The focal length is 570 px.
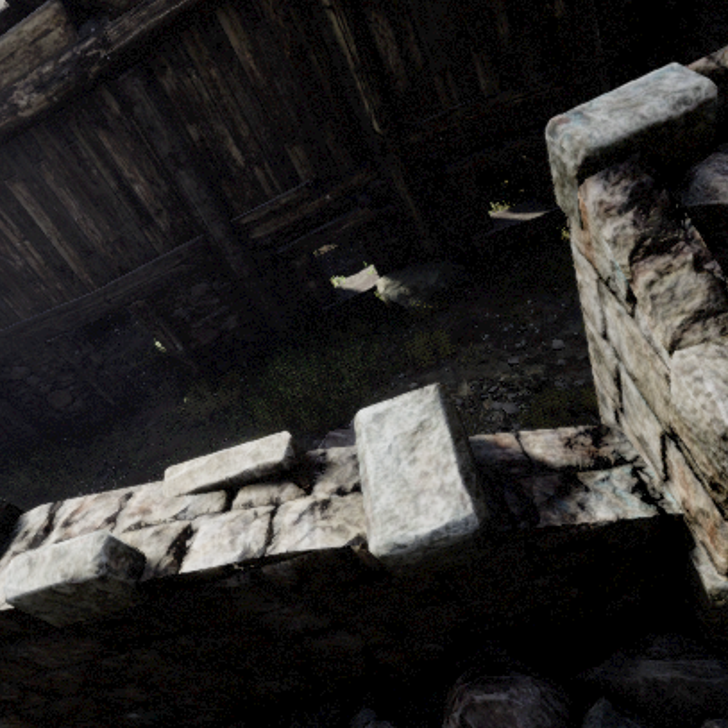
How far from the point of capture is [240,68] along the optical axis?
272 inches

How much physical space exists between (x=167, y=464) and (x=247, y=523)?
605 centimetres

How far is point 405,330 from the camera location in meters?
8.28

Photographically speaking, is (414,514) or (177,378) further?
(177,378)

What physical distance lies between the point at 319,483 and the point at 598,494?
4.16 feet

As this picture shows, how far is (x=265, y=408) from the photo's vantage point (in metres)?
7.47

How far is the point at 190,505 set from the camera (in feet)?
9.02

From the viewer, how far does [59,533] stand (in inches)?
109

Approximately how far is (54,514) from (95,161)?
5.73 meters

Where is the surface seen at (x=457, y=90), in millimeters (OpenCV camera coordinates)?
(1086, -3241, 7385)

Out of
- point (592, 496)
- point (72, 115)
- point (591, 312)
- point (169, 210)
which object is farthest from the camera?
point (169, 210)

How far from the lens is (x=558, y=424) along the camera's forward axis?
599 centimetres

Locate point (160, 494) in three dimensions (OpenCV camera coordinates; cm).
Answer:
(-108, 70, 290)

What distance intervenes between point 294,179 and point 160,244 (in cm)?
206

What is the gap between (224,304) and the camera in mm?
8631

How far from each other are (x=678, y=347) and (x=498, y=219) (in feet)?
23.4

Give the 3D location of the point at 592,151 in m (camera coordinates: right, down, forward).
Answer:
(0.80, -0.73, 2.18)

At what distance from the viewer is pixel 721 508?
1.97 metres

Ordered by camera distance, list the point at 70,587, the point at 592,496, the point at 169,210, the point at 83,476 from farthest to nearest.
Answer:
the point at 83,476 → the point at 169,210 → the point at 592,496 → the point at 70,587

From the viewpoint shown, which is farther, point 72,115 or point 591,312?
point 72,115

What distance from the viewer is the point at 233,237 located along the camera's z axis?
7938 mm

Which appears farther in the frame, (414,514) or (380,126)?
(380,126)

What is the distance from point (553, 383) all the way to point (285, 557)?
16.1 ft
